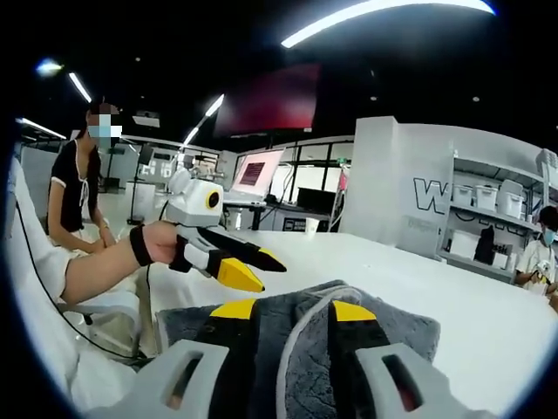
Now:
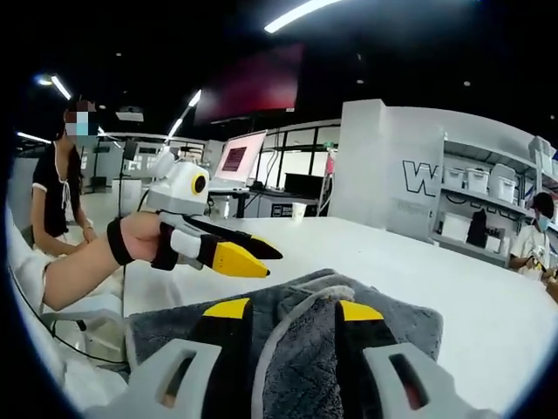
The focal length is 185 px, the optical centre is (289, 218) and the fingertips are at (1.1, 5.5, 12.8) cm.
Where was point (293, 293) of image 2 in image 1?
[309, 298]
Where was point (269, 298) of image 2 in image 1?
[286, 303]
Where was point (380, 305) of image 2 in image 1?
[384, 313]
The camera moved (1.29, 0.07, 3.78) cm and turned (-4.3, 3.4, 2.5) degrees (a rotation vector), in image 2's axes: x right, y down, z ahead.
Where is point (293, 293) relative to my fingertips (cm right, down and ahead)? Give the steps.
Match in image 1: (309, 298)
Lens distortion: too large to triangulate
Depth: about 22.1 cm
Right of the camera: about 0.5 cm
Down from the camera: about 9.6 cm
Offset = (right, down, depth) - fingertips = (0.5, 9.6, 22.1) - (1.1, 5.5, 12.8) = (-0.6, 4.1, 9.3) cm
Between the fingers? no
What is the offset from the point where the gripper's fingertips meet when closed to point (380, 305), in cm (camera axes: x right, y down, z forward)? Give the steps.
Match in image 1: (384, 313)
Lens distortion: too large to triangulate
Depth: about 23.6 cm
Right of the camera: about 14.1 cm
Down from the camera: about 13.4 cm
Offset = (right, down, depth) - fingertips = (14.1, 13.4, 23.6) - (1.1, 5.5, 12.8) = (13.0, 7.9, 10.8) cm
Between the fingers? no
